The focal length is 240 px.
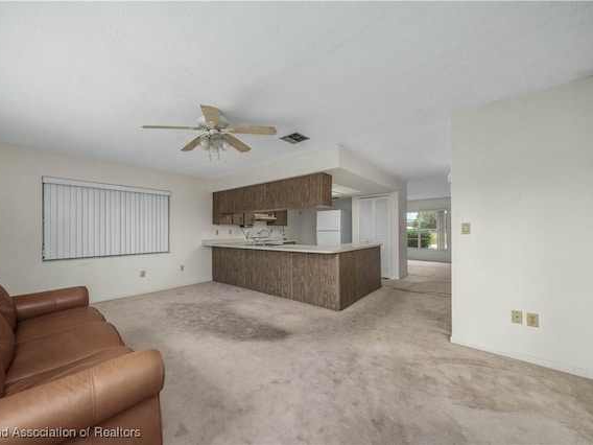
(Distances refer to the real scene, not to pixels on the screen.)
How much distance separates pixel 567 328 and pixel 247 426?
102 inches

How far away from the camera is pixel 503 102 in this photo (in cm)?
236

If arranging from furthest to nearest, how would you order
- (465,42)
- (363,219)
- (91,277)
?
1. (363,219)
2. (91,277)
3. (465,42)

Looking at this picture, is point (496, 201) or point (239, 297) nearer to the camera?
point (496, 201)

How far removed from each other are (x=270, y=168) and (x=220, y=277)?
2766mm

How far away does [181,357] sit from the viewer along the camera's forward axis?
219 centimetres

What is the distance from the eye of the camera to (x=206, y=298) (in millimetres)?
4146

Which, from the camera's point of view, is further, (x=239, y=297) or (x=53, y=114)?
(x=239, y=297)

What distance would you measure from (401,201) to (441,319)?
3308 millimetres

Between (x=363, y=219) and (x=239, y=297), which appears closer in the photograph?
(x=239, y=297)

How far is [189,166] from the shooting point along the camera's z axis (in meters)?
4.40

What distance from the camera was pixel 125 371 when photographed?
1015mm

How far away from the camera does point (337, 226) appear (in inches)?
261

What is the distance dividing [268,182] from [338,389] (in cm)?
333

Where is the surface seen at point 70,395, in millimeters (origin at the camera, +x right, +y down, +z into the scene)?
(-860, 654, 879)

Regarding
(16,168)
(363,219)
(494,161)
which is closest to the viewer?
(494,161)

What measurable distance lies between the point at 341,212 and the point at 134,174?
490cm

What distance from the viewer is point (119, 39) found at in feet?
4.69

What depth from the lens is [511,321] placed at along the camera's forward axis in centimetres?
231

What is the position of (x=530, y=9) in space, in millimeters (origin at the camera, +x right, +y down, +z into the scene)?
(1270, -1159, 1395)

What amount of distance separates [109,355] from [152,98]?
201 centimetres

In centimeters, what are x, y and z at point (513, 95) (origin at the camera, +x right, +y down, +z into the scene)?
(193, -114, 229)

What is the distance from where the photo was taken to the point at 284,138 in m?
3.13
